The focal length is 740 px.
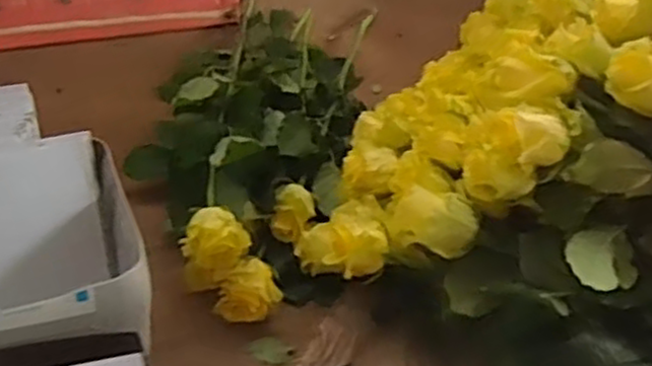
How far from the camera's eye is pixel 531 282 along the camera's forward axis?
574 mm

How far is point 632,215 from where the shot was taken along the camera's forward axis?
1.860 ft

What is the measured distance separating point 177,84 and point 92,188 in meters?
0.228

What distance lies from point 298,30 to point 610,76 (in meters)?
0.444

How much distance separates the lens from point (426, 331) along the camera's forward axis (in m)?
0.649

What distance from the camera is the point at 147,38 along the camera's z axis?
0.883 metres

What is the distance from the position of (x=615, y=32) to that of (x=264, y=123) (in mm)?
305

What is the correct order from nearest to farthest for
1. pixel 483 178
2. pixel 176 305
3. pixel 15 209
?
pixel 15 209 < pixel 483 178 < pixel 176 305

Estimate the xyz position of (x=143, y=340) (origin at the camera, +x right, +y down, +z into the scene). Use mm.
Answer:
(-123, 105, 497)

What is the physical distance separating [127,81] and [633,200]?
1.715 ft

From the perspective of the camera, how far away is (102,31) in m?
0.864

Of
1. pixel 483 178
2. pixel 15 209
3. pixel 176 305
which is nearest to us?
pixel 15 209

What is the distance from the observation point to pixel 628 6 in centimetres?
60.0

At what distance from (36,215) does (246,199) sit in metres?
0.208

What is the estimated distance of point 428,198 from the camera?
585 millimetres

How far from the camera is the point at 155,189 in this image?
0.707 m

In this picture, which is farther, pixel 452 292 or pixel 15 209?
pixel 452 292

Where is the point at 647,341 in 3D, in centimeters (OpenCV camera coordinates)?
(21.8, 10.8, 58.7)

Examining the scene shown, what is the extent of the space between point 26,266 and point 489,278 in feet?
1.096

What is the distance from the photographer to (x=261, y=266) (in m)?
0.633

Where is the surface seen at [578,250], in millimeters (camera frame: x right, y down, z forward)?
(163, 43, 544)

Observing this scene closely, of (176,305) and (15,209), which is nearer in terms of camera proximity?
(15,209)
